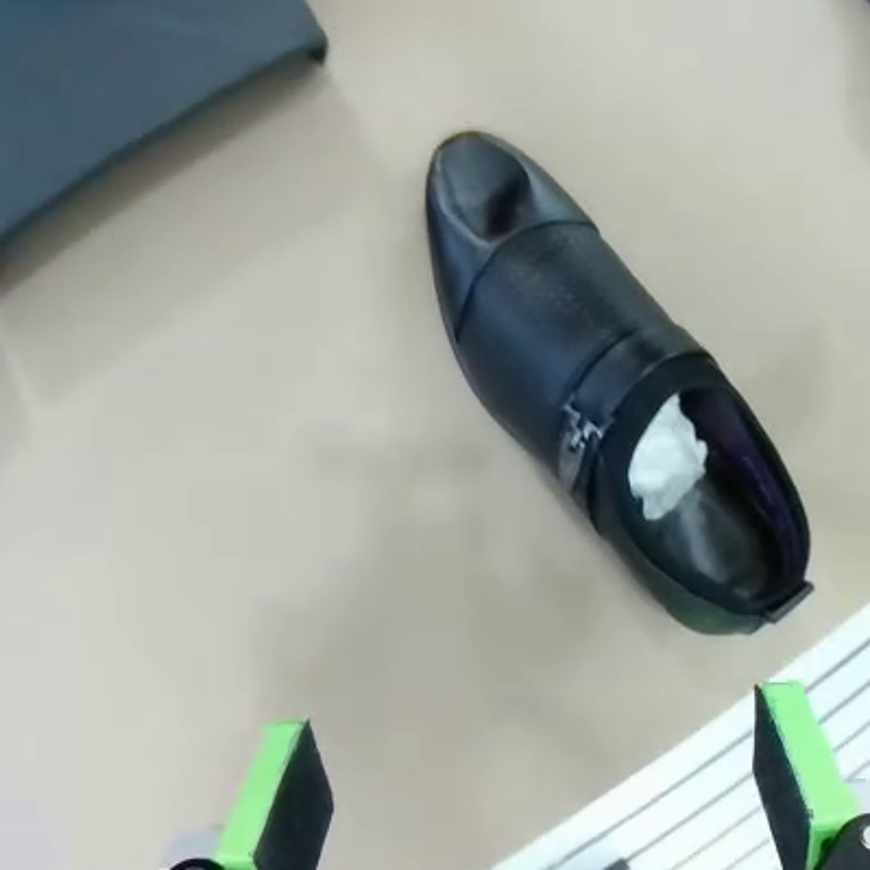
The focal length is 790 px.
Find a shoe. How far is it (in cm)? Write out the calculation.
Location: (576, 360)
Opposite edges: (530, 452), (674, 325)
Span in pixels = √((674 − 530)² + (452 − 325)²) = 192 px
True span ≈ 8.7 cm
Depth = focal length × true span / span in pixels = 790 × 8.7 / 192 = 35.8 cm
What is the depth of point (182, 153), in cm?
36.3
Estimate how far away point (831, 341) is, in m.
0.426
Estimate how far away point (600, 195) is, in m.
0.402
